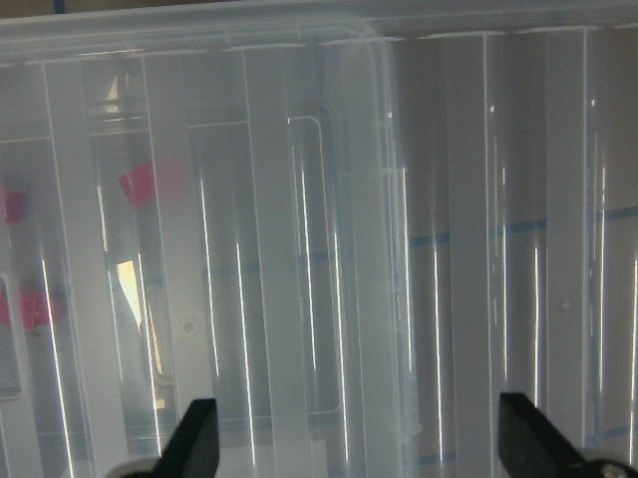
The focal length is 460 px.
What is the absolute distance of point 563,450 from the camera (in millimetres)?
111

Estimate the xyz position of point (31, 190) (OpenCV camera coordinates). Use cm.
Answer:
(-19.8, -3.3, 31.6)

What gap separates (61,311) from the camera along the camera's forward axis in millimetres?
323

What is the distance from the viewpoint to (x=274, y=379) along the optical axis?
13.12 inches

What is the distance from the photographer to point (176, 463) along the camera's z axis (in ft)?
0.363

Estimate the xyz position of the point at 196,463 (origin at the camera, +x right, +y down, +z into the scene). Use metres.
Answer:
(-0.033, 0.059, 0.121)

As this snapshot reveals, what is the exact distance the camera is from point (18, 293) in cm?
32.2

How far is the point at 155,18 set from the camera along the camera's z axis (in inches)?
11.22

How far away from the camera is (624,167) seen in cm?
47.2

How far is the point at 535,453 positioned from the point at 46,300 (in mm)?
319

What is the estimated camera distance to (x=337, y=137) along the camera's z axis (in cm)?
32.1

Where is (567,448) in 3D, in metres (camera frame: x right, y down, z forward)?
(0.059, 0.051, 0.111)

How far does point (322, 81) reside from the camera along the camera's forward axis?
1.031 feet

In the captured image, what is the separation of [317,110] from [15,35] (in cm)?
19.4
